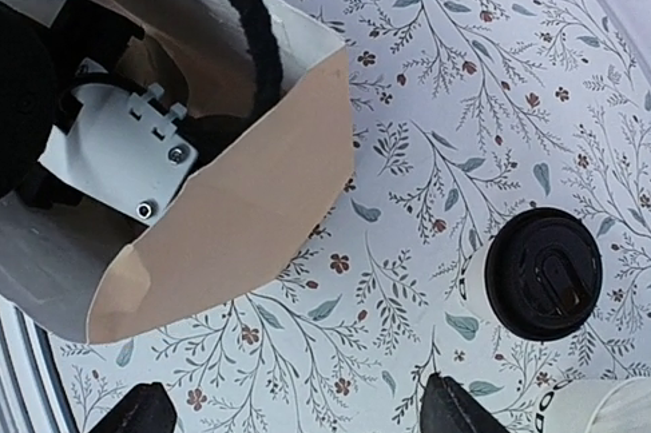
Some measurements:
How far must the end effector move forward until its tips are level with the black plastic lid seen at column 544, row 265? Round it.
6 inches more.
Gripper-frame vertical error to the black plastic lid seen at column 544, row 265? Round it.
The gripper should go 3 inches down.
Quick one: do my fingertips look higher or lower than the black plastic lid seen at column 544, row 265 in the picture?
The fingertips are lower in the picture.
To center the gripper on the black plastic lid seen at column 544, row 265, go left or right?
Pretty sure it's right.
